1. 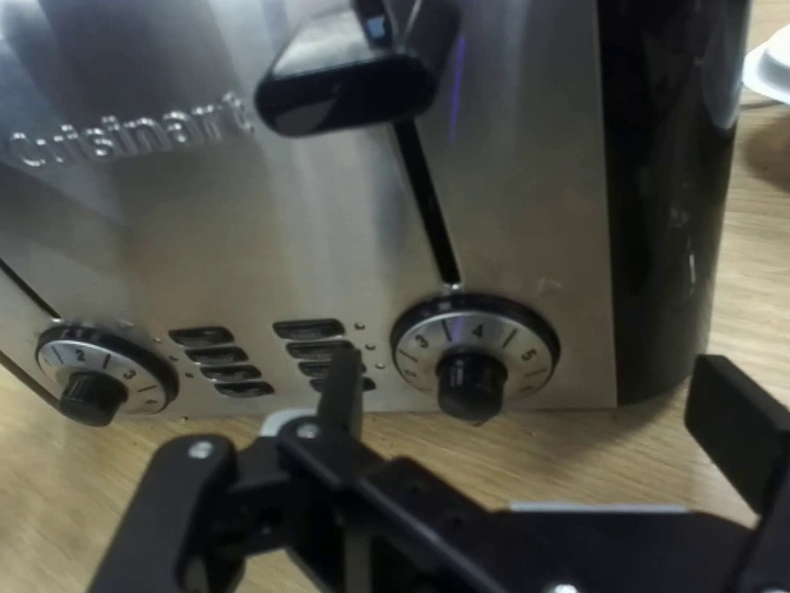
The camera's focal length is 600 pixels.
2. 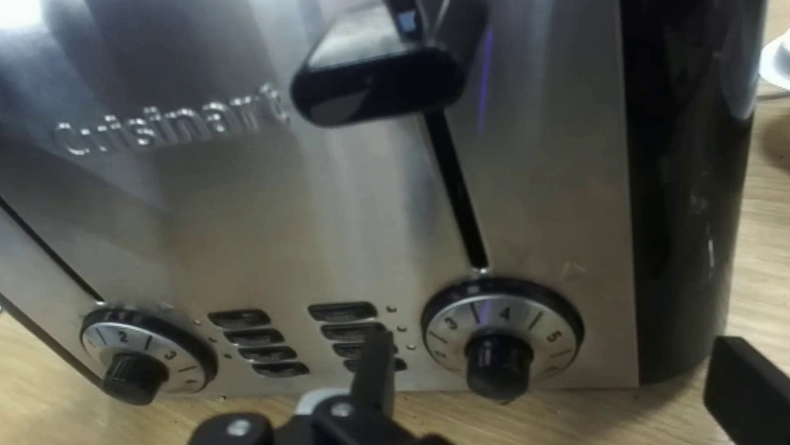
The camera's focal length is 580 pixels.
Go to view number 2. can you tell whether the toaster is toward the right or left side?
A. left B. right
A. left
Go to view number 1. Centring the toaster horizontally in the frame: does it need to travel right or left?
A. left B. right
B. right
